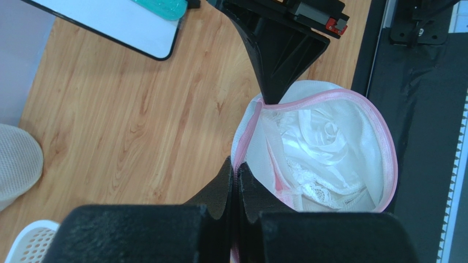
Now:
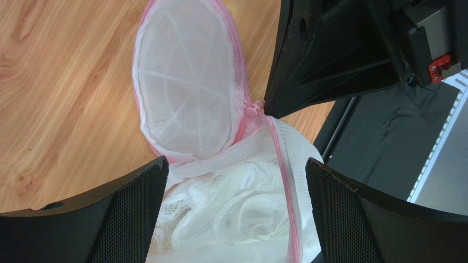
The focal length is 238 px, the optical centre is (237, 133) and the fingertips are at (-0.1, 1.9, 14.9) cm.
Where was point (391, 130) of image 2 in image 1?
[413, 89]
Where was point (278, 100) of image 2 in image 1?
[267, 90]
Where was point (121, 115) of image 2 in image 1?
[202, 139]
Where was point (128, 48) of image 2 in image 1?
[197, 98]
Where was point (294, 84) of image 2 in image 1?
[270, 76]
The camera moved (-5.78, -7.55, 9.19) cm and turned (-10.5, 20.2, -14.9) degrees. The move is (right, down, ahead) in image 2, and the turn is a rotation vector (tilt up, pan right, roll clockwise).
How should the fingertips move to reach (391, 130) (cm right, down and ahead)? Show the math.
In image 1: (413, 89)
Lens distortion: small
Corrected for the turn = (413, 89) rotated by (10.5, -20.2, 14.9) degrees = (320, 85)
Disparity in x = 320 - 391 = -71 px
Pixels from centre = 320 - 237 = 83 px
Depth = (focal length · move right - pixels from centre · move ahead) / disparity = (238 · (-5.78) - 83 · 9.19) / (-71) = (-1375.64 - 762.77) / (-71) = -2138.41 / (-71) = 30.1 cm
Right of the camera ≈ 19.7 cm
Down from the camera ≈ -0.4 cm
From the fingertips = (right, down, depth) - fingertips = (19.7, -0.4, 30.1) - (-0.1, 1.9, 14.9) = (19.8, -2.3, 15.2) cm
If I closed now, would that point be between the fingertips? no
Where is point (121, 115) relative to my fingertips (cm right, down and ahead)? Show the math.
In image 1: (202, 139)
Lens distortion: small
Corrected for the turn = (202, 139) rotated by (10.5, -20.2, 14.9) degrees = (113, 70)
Disparity in y = 70 - 115 = -45 px
Pixels from centre = 70 - 133 = -63 px
Depth = (focal length · move down - pixels from centre · move ahead) / disparity = (238 · (-7.55) - (-63) · 9.19) / (-45) = (-1796.9 - (-578.97)) / (-45) = -1217.93 / (-45) = 27.1 cm
Right of the camera = (x - centre x) · depth / focal length = (121 - 237) · 27.1 / 238 = -13.2 cm
Down from the camera = (y - centre y) · depth / focal length = (115 - 133) · 27.1 / 238 = -2.0 cm
From the fingertips = (right, down, depth) - fingertips = (-13.2, -2.0, 27.1) - (-0.1, 1.9, 14.9) = (-13.1, -3.9, 12.2) cm
If I closed now, would that point be between the fingertips? no
